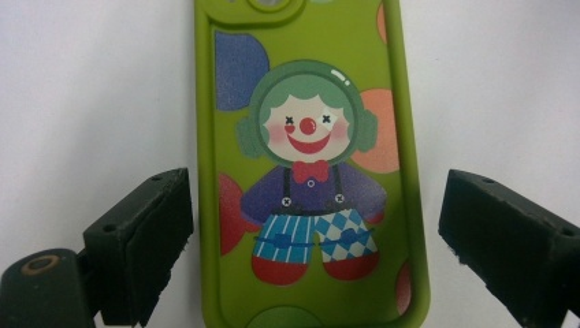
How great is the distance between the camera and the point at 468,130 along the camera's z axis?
117 millimetres

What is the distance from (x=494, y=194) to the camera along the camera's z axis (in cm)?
7.1

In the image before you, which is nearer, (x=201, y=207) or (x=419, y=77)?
(x=201, y=207)

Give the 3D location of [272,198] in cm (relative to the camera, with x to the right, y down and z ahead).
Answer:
(-0.6, 1.2, 10.1)

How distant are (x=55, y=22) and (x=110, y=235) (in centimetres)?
10.9

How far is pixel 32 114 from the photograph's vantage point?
0.11 m

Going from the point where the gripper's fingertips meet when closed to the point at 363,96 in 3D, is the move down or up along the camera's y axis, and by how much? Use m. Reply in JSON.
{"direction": "up", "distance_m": 0.032}

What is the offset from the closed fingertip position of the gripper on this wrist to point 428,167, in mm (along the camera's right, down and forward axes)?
(44, -6, 2)

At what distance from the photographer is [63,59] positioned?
116mm

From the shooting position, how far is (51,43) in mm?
116

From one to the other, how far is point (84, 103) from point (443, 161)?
142 mm

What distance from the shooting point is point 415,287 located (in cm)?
9.7

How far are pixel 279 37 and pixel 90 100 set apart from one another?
77 millimetres

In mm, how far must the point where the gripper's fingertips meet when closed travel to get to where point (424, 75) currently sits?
63

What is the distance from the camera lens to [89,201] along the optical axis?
11.0 cm

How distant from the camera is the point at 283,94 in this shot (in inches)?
4.13

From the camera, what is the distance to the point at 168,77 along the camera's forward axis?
11.6 cm

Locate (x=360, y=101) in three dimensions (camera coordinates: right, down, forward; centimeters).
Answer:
(2.5, -2.2, 10.6)

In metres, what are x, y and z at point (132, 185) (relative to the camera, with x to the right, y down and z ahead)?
(-0.059, 0.008, 0.111)

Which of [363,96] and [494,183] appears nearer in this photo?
[494,183]

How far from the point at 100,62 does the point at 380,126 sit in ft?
0.36

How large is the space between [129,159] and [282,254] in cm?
6.8

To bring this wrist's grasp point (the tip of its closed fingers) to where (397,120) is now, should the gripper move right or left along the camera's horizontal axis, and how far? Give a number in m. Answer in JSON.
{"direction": "right", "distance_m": 0.029}

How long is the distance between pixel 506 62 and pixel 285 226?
11.3cm
